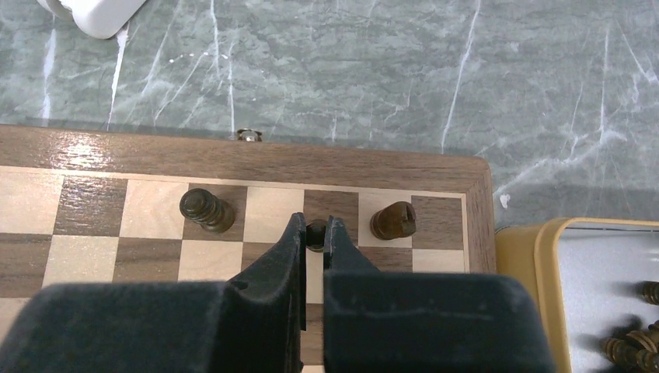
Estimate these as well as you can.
Q1. what's the real distance the spot at (372, 225) to the spot at (423, 156)
Round it.
A1. 5 cm.

Q2. Need the closer of the spot at (228, 308) and the spot at (21, 226) to the camera.
A2. The spot at (228, 308).

Q3. Where along the depth axis is the spot at (423, 156), counting from the camera? Round it.
A3. 20 cm.

Q4. Please estimate how far the spot at (622, 257) lies from the spot at (228, 308). Round it.
A4. 29 cm.

Q5. Estimate the distance between the camera and the spot at (622, 257). Round it.
A5. 23 cm.

